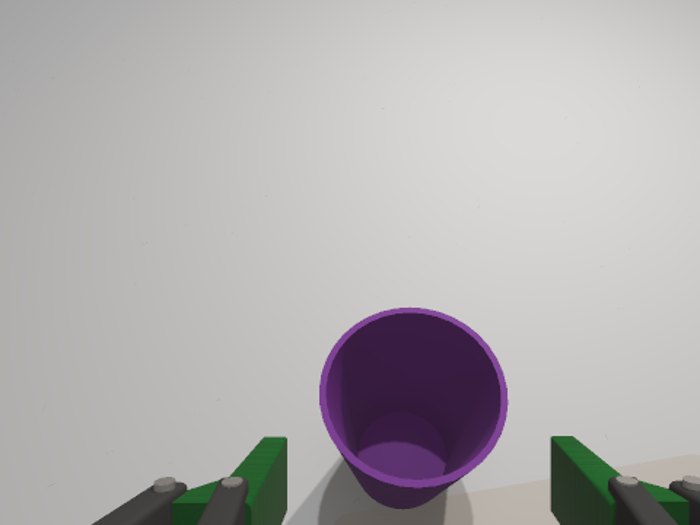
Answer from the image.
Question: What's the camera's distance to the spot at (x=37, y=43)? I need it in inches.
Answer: Roughly 22.9 inches.

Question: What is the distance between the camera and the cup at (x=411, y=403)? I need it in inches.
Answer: 12.7 inches or so.

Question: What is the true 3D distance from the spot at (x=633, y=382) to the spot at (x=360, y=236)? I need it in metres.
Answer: 0.219 metres or so.

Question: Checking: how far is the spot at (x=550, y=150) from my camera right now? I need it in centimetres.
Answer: Estimated at 47.3 centimetres.

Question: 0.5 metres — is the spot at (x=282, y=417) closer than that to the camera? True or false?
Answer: True.

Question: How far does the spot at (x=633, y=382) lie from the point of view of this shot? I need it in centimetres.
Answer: Roughly 34.2 centimetres.

